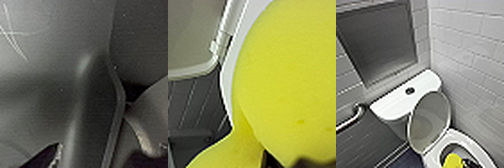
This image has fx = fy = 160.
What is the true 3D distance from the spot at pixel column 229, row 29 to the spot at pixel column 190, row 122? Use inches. about 29.1 in
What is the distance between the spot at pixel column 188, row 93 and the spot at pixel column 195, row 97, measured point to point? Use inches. about 1.6 in
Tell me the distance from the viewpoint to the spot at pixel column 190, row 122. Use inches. about 33.1 in
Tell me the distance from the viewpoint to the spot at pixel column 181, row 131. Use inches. about 33.4 in
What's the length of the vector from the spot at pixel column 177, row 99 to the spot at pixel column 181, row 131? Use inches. about 9.4 in
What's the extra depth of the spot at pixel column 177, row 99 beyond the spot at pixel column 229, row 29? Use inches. about 18.9 in
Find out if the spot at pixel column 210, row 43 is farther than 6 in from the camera yes
